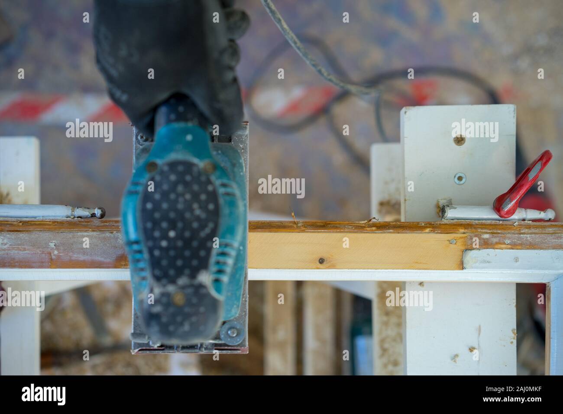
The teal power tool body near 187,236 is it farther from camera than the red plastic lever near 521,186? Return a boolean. false
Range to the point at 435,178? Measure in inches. about 24.1 inches
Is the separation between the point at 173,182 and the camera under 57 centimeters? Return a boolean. true
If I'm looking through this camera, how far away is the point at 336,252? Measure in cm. about 56.7 centimeters
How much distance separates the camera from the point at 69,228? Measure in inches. about 22.1 inches
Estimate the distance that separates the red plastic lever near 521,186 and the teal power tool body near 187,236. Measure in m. about 0.320 meters
